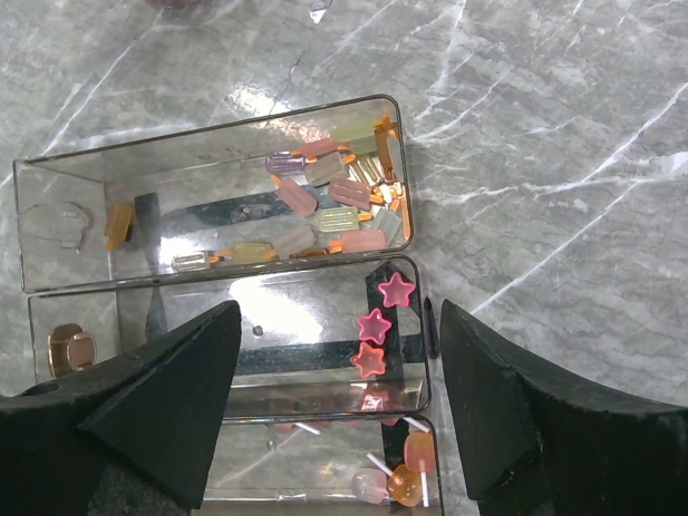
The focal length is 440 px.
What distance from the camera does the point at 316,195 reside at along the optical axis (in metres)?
0.284

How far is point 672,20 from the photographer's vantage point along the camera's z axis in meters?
0.238

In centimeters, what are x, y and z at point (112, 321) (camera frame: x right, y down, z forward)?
(-17.0, 4.7, 32.4)

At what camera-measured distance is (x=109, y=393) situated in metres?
0.074

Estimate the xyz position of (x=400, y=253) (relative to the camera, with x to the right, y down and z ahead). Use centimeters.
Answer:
(3.6, -0.3, 27.3)

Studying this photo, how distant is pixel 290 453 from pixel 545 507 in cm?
25.0

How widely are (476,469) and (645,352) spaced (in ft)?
0.651

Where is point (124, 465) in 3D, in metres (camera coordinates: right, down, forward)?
(-0.038, 0.036, 0.077)

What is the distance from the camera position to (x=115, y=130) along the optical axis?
0.321 meters

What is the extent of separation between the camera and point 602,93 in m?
0.246

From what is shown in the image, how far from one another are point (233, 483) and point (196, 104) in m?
0.264

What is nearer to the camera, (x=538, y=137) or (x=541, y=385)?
(x=541, y=385)

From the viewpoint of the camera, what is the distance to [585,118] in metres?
0.248

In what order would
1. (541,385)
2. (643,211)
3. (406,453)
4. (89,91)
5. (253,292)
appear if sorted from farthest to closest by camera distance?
(89,91) → (253,292) → (406,453) → (643,211) → (541,385)

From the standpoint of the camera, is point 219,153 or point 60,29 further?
point 60,29

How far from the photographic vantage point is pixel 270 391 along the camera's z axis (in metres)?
0.295

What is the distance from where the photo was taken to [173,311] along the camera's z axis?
312 mm

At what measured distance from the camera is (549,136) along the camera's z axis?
0.830 ft

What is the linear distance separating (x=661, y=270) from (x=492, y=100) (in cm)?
13.6

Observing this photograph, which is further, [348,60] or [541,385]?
[348,60]

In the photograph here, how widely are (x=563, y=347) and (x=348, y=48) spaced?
227 mm

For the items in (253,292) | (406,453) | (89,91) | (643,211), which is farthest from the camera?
(89,91)

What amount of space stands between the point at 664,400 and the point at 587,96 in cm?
17.8
